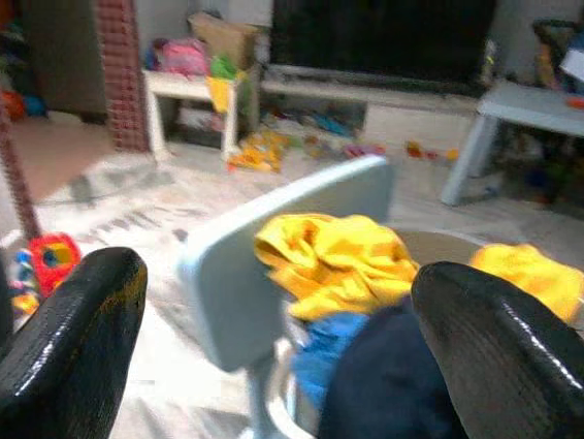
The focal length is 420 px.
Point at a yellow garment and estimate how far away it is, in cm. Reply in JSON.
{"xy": [349, 263], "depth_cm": 37.4}
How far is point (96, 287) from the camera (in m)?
0.075
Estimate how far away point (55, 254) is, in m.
1.251
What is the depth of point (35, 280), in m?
1.169
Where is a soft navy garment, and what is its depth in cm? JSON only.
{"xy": [332, 333], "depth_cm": 30.3}
